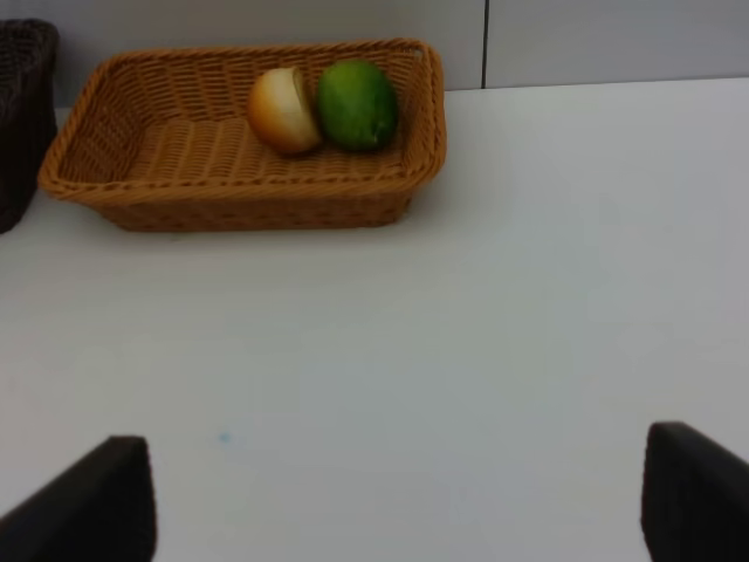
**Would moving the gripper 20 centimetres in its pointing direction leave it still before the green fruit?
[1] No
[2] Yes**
2

